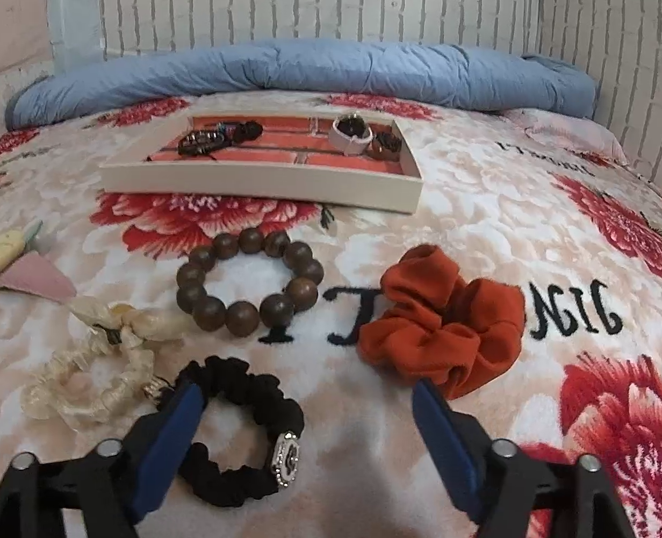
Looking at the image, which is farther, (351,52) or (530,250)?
(351,52)

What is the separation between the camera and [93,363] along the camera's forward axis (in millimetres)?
139

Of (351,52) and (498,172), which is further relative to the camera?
(351,52)

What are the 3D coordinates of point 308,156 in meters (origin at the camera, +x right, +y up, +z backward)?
(-0.026, 0.136, -0.384)

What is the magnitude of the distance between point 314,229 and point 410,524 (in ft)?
0.713

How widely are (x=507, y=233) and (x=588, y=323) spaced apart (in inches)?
4.50

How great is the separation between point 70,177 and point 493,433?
527 mm

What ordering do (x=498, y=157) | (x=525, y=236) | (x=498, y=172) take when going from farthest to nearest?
1. (x=498, y=157)
2. (x=498, y=172)
3. (x=525, y=236)

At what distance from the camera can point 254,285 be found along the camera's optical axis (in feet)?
0.681

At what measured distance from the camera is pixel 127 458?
0.060 meters

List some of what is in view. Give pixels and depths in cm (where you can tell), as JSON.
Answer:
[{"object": "brown wooden bead bracelet", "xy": [247, 282]}, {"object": "rust-orange fabric scrunchie", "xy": [443, 323]}, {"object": "white box", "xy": [261, 189], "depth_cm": 28.9}, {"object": "cream satin scrunchie", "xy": [100, 369], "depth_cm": 13.7}, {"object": "black scrunchie", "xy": [245, 434], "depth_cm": 12.4}]

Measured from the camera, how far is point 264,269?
0.221m

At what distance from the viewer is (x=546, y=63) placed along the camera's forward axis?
78.2 cm

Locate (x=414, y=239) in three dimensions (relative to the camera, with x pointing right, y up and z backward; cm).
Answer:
(6.8, 2.4, -26.3)

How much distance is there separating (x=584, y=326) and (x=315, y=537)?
0.734ft

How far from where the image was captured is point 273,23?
0.986 m

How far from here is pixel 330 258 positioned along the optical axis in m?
0.235

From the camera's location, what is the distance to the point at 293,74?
0.754m
